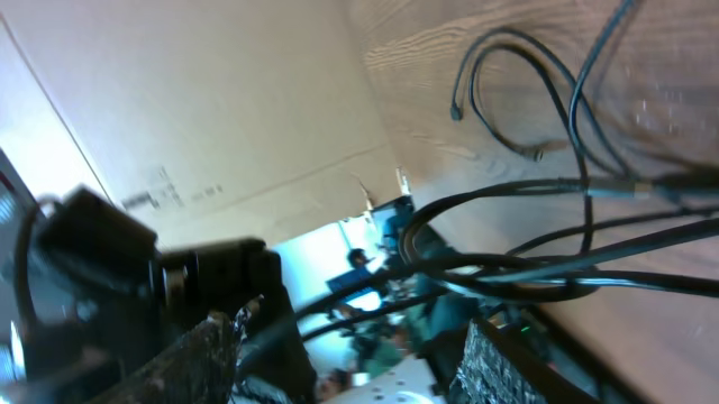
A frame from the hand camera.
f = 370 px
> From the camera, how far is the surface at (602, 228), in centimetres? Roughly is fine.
29 centimetres
